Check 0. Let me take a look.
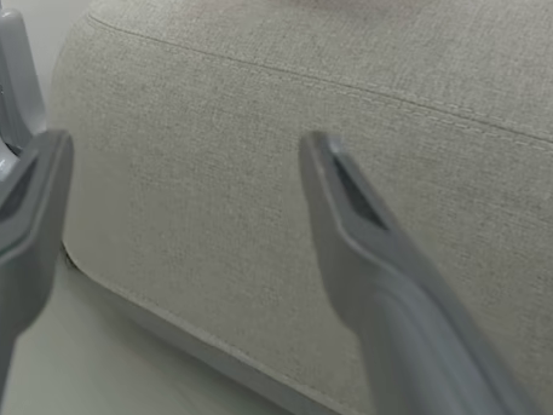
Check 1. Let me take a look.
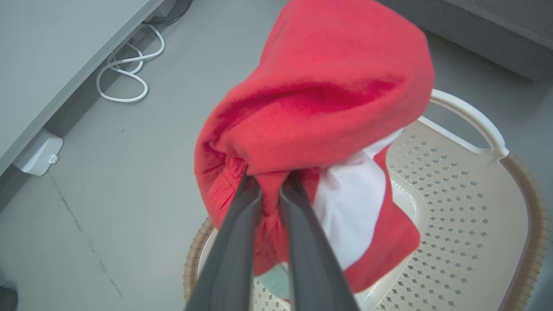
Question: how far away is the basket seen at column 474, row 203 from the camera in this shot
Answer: Around 21.4 centimetres.

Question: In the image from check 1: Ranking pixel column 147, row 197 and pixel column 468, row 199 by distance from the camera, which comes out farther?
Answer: Pixel column 147, row 197.

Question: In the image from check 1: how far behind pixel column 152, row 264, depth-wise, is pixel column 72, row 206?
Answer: Around 5.7 centimetres.

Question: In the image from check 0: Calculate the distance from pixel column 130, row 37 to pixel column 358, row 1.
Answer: Around 14.8 centimetres.

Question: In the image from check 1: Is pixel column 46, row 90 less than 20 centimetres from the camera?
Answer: Nope.

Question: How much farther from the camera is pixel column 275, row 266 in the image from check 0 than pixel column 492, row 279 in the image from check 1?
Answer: 20.1 centimetres.

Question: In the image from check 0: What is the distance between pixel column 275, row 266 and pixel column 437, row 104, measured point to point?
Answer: Around 13.6 centimetres.

